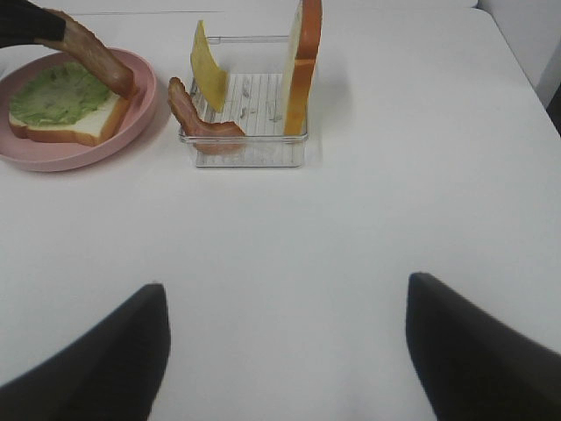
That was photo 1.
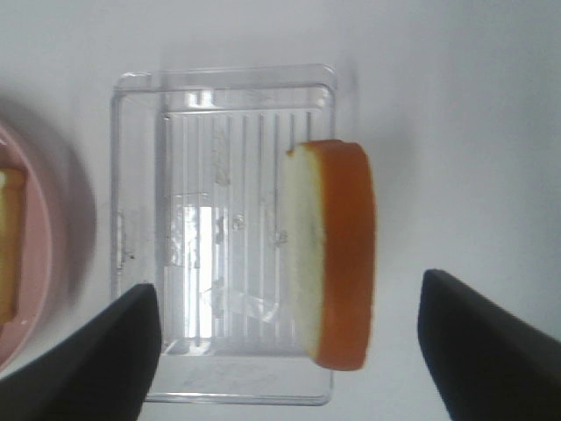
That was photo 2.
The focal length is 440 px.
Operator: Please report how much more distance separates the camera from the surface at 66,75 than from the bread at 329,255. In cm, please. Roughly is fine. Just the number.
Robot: 15
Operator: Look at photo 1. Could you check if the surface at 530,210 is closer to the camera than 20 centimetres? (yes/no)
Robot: No.
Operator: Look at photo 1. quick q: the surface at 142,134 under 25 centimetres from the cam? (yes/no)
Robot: No.
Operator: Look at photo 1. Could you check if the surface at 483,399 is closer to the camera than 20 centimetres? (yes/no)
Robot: Yes.
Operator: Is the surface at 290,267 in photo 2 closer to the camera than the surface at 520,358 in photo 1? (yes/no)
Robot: No.
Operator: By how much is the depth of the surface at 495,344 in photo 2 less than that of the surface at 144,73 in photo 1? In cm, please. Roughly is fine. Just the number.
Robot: 47
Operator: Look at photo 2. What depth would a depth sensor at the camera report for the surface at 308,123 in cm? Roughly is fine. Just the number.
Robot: 30
